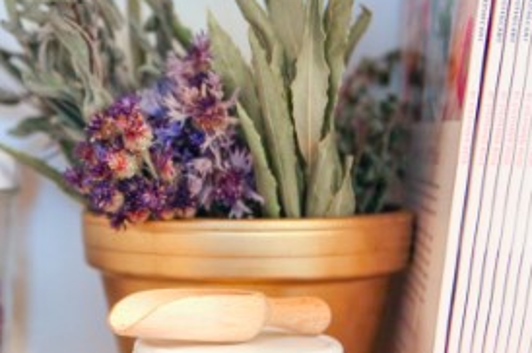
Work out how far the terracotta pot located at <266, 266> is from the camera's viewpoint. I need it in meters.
0.872

